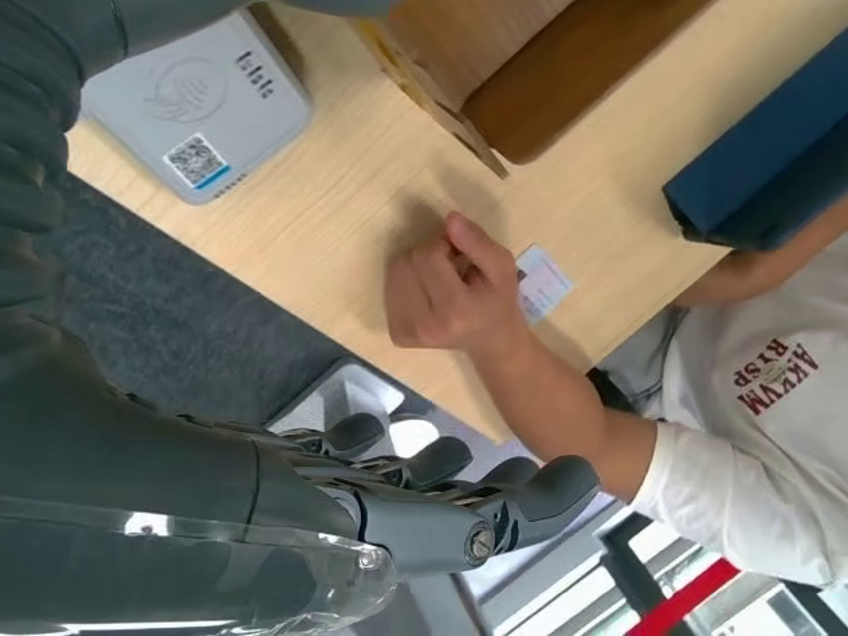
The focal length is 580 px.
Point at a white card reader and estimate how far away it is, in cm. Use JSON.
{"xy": [203, 106], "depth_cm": 28.1}
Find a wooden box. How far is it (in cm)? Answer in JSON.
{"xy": [507, 59], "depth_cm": 28.2}
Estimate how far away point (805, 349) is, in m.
0.693
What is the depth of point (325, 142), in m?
0.354
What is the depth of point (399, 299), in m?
0.425
